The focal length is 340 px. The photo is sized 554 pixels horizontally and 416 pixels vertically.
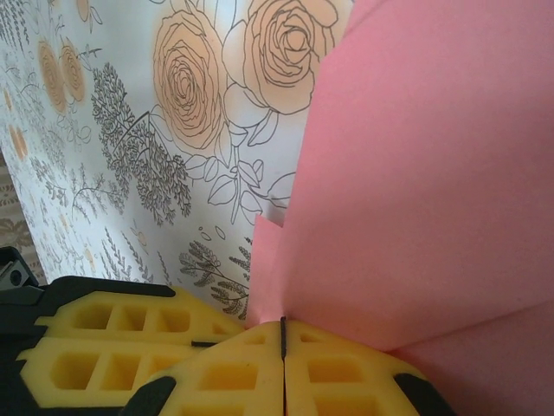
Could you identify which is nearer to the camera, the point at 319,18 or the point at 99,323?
the point at 319,18

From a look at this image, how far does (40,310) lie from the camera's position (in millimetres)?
98

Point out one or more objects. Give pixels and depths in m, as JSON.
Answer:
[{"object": "paper", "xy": [424, 174], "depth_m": 0.057}]

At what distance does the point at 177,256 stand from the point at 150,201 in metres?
0.027

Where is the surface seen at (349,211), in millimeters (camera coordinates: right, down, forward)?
(14, 1, 70)

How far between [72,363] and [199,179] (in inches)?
2.44

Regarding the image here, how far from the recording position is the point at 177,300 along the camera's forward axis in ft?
0.377

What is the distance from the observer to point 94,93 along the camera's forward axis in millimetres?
154

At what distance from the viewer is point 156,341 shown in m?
0.098

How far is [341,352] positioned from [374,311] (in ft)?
0.036

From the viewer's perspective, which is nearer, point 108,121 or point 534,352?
point 534,352

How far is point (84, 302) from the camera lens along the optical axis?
10.4 centimetres

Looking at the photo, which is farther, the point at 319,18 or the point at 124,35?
the point at 124,35

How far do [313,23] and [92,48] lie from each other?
0.120m

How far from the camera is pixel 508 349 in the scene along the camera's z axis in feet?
0.182

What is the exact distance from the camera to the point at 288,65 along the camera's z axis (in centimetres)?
7.1

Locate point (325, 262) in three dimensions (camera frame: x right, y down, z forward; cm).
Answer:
(1.1, 1.2, 7.8)

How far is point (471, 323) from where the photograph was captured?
58mm
